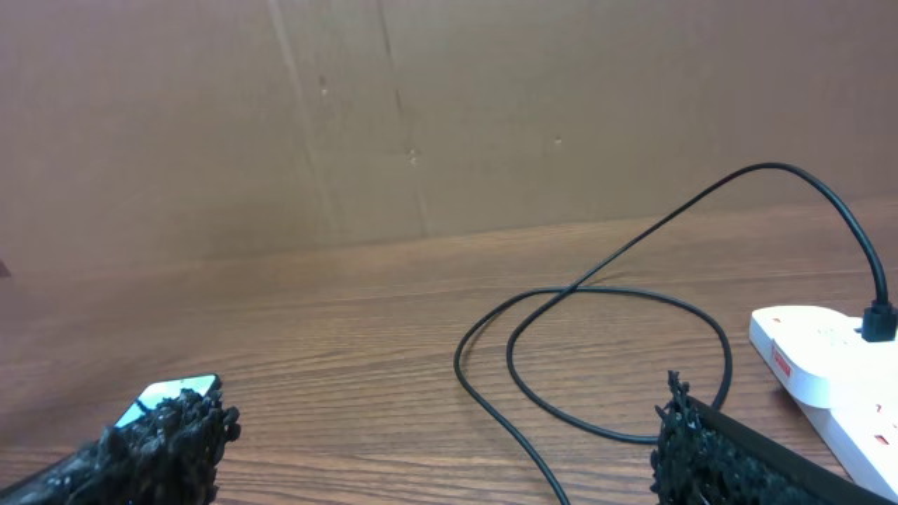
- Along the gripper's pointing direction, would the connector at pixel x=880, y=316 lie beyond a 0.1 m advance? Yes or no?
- Yes.
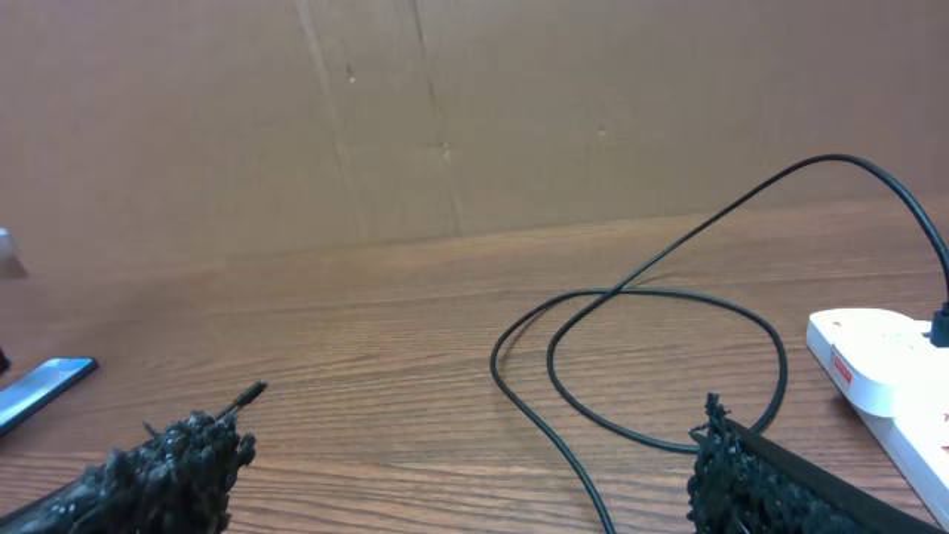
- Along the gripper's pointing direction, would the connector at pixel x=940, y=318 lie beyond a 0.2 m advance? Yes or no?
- No.
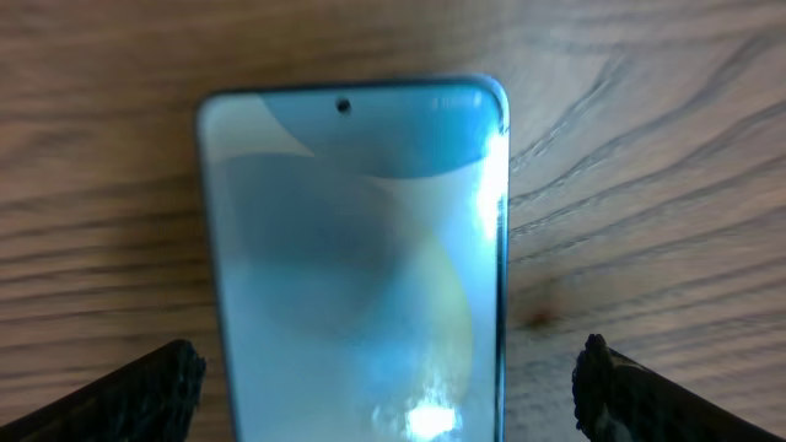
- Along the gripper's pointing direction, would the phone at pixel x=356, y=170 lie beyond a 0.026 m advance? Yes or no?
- No.
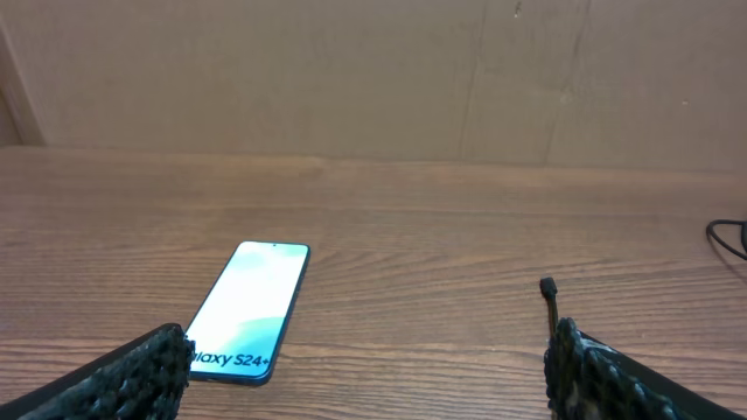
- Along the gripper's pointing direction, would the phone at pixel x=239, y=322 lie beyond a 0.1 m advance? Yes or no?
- Yes.
